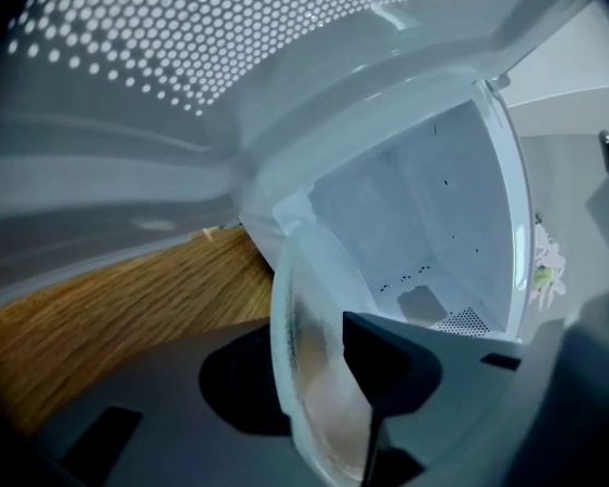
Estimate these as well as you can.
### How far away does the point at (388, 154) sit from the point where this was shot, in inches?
Approx. 10.4 in.

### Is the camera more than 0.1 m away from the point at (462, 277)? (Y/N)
Y.

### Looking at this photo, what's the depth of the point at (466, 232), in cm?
Approx. 18.3 cm.

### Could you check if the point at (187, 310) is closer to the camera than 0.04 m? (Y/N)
N.

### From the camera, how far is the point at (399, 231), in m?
Approx. 0.326 m.

